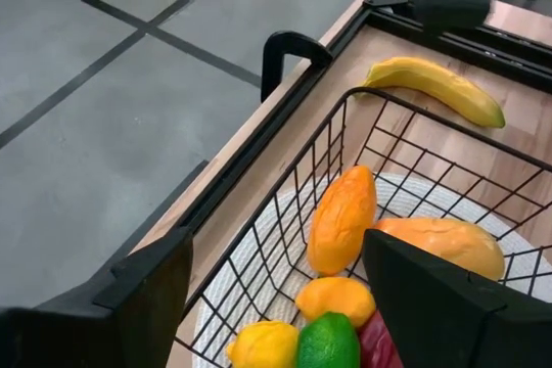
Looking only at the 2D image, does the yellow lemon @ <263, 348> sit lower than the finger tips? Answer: Yes.
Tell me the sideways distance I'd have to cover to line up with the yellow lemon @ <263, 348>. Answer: Roughly 4 millimeters left.
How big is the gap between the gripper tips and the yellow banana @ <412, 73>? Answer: The yellow banana is 420 millimeters away.
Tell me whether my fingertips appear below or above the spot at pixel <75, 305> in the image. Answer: The fingertips appear above the spot at pixel <75, 305> in the image.
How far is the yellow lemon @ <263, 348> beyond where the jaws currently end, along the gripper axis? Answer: 104 millimeters or so.
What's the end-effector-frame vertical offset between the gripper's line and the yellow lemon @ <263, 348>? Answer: 152 millimeters down.
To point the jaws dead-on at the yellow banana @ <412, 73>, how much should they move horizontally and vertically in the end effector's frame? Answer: Move 198 millimeters right and 48 millimeters up.
